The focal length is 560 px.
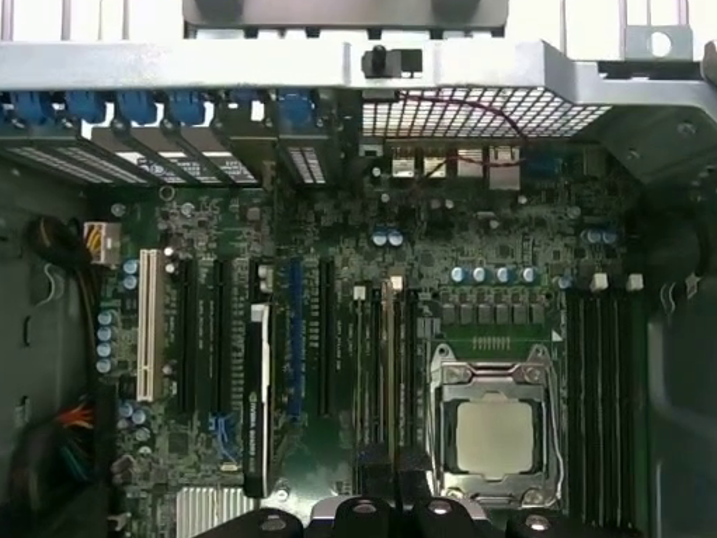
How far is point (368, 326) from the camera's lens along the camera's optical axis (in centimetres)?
32.5

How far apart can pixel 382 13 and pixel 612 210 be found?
187 mm

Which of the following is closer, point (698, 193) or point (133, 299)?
point (698, 193)

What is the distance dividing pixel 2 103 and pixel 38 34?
0.578ft

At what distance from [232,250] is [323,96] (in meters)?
0.14

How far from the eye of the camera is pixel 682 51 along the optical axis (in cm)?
19.5

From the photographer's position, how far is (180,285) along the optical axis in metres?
0.32

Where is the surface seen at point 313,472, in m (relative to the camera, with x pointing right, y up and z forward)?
(-0.026, -0.118, 0.324)

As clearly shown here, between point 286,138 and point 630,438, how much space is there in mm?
258

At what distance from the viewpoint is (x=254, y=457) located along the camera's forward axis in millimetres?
256

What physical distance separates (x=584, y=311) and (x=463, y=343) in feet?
0.24

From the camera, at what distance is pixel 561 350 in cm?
32.6

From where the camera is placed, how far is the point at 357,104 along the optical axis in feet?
0.79

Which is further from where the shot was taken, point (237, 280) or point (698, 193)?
point (237, 280)

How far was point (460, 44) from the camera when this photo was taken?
0.589 ft

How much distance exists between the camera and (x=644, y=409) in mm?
323

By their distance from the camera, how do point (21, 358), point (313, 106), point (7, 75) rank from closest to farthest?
point (7, 75), point (313, 106), point (21, 358)

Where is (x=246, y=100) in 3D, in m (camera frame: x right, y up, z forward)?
(-0.045, 0.067, 0.219)

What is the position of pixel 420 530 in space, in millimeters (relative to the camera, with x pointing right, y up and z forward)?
(12, -49, 105)

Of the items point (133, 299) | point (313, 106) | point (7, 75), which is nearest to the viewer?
point (7, 75)

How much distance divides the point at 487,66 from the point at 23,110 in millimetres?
174

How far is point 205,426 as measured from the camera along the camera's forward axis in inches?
12.78

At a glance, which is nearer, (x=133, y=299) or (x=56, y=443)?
(x=56, y=443)
